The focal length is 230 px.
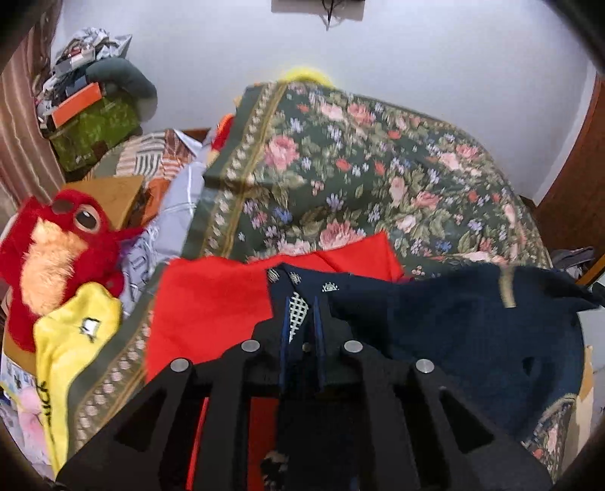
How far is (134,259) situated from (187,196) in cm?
15.0

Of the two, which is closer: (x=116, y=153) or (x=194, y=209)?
(x=194, y=209)

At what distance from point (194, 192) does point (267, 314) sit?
0.658 feet

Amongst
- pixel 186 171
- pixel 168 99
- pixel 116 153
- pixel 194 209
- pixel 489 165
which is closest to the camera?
pixel 194 209

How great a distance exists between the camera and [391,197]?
13.47 inches

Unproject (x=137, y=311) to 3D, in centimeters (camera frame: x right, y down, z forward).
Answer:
(-20.0, 8.2, 21.9)

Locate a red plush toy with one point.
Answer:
(57, 257)

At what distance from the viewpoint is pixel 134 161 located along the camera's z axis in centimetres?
55.6

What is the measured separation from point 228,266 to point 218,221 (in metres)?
0.100

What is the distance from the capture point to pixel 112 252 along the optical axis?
0.867ft

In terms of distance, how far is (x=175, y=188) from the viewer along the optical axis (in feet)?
0.977

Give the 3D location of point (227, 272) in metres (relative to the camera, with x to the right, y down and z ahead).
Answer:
(-0.070, 0.026, 0.206)

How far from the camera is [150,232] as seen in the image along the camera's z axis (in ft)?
1.159

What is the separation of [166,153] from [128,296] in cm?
50.6

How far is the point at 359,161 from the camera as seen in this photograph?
0.325 meters

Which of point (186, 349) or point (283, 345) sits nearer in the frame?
point (283, 345)

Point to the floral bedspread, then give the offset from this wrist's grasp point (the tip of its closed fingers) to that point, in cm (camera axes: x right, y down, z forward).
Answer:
(359,181), offset (8.0, -12.2, 18.5)

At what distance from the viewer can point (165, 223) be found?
0.278 metres

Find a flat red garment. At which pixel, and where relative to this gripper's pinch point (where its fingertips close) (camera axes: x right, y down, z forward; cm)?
(212,302), offset (-7.9, 1.7, 5.6)

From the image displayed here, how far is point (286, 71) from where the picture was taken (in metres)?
0.907

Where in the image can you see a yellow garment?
(72,340)

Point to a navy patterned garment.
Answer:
(473, 321)
